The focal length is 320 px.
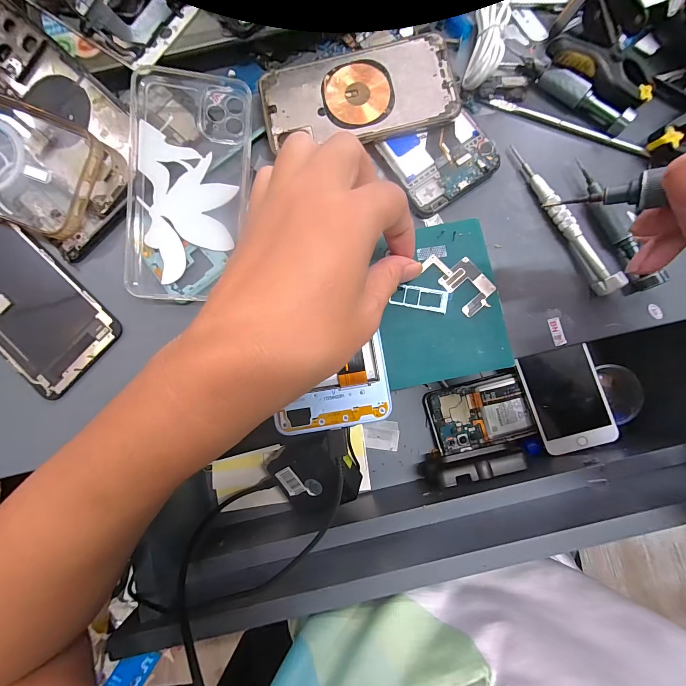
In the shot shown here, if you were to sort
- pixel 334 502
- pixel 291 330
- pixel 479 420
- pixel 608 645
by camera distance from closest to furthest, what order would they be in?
1. pixel 291 330
2. pixel 608 645
3. pixel 334 502
4. pixel 479 420

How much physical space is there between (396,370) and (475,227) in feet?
0.379

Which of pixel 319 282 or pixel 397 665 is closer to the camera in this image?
pixel 319 282

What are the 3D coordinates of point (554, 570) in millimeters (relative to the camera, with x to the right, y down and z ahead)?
(181, 194, 270)

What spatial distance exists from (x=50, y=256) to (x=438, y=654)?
40.5 centimetres

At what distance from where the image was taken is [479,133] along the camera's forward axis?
0.237 meters

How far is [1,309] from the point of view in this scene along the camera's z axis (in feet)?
0.760

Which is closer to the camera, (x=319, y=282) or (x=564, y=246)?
(x=319, y=282)

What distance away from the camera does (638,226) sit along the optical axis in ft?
0.495

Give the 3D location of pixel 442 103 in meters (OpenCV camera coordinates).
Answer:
(0.072, -0.174, 0.230)

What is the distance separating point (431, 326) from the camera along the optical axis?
21.5 cm

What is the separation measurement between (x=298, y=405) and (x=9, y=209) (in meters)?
0.268

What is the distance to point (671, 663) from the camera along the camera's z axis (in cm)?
19.8

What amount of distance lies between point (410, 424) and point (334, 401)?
212mm

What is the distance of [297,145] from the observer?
0.163 meters

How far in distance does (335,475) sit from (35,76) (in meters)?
0.410

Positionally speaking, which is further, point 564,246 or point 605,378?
point 605,378

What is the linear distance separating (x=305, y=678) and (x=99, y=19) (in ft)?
1.575

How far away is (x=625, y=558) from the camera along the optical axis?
34.20 inches

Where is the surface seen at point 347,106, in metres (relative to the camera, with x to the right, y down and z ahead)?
(0.003, -0.174, 0.234)

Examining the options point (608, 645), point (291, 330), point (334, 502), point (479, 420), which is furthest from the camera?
point (479, 420)

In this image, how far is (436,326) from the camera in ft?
0.707

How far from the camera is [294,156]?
0.522 ft
